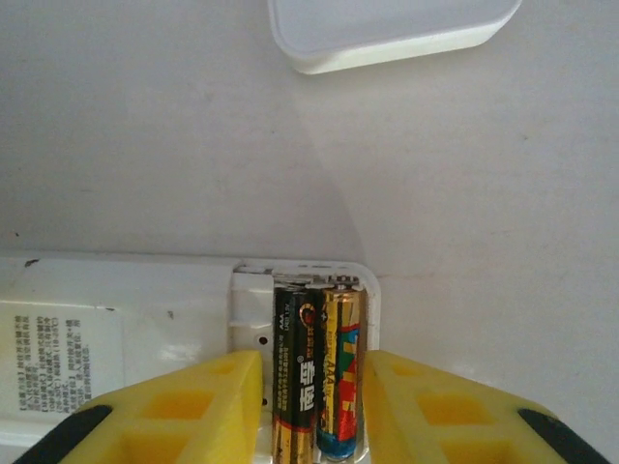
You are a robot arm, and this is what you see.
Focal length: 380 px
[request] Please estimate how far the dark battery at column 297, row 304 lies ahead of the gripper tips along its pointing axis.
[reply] About 0.5 cm, forward only.
